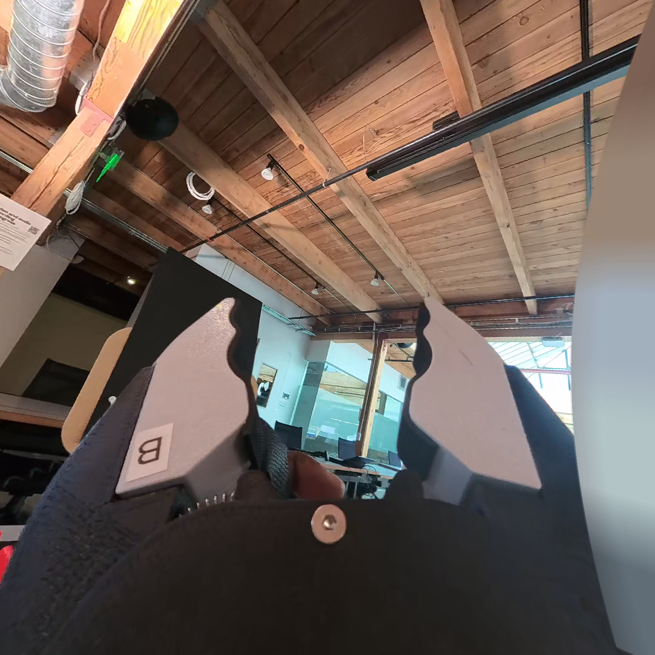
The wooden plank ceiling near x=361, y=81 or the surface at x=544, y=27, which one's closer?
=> surface at x=544, y=27
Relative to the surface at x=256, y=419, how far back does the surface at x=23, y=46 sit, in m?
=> 1.69
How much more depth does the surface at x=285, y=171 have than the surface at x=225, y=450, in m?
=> 3.08
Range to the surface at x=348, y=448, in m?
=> 4.61
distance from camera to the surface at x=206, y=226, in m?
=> 4.41
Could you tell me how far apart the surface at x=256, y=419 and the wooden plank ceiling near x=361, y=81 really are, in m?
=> 2.85
